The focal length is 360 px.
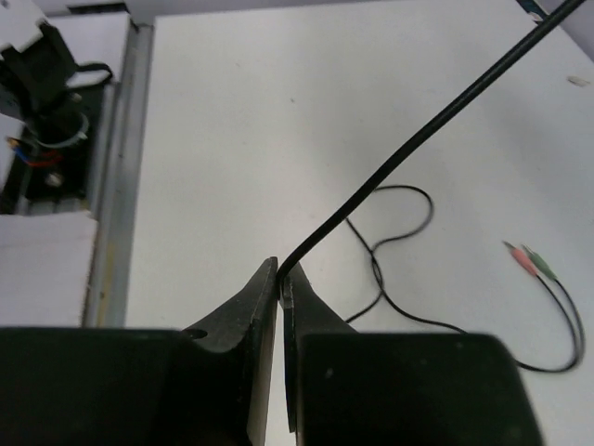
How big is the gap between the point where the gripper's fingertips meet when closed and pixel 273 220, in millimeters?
271

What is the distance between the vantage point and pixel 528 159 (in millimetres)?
470

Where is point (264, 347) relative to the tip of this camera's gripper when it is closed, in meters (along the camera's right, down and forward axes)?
(0.001, 0.005, -0.085)

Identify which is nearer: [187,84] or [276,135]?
[276,135]

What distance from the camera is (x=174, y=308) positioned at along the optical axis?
0.364 meters

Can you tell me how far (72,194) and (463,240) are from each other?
46.1 cm

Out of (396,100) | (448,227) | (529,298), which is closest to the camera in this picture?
(529,298)

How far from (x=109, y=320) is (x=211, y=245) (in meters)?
0.125

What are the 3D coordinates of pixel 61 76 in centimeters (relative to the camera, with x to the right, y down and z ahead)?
(-26.3, -16.9, 40.1)

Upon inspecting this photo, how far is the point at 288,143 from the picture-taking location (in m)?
0.481

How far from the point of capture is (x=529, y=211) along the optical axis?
1.403 ft

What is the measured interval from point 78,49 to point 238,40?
0.259m

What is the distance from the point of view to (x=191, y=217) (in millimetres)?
419

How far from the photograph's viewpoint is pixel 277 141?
1.581ft

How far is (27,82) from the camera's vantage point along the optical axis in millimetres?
367

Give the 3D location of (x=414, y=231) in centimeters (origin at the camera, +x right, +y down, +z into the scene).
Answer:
(13.3, 0.4, 41.2)

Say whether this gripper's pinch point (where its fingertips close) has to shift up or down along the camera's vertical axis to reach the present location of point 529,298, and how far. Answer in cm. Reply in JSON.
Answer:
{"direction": "down", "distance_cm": 5.6}

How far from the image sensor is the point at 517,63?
22.63 inches

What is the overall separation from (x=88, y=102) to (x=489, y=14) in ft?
2.262

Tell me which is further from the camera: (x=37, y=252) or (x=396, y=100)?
(x=396, y=100)

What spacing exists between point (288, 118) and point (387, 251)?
0.235 meters

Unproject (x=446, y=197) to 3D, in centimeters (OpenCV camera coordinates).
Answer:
(18.1, -3.8, 43.8)

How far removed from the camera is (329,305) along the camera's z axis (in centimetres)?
36.7

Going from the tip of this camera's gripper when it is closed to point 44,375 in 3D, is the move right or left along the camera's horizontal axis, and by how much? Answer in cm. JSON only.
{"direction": "left", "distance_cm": 1.6}

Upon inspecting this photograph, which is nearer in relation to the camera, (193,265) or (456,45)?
(193,265)

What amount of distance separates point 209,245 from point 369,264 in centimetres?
17.6

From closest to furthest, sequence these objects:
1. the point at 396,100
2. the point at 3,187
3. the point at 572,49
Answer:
the point at 3,187 < the point at 396,100 < the point at 572,49
